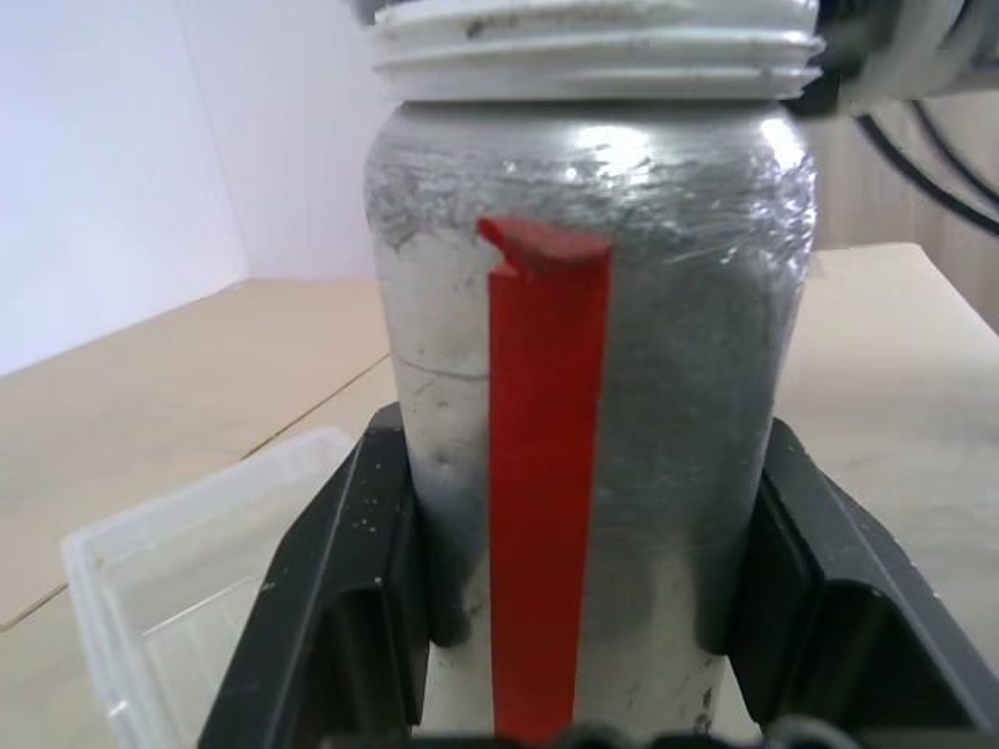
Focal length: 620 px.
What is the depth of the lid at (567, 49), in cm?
6.0
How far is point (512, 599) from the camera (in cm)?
6.3
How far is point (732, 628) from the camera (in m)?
0.074
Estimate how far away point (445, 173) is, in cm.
5.7
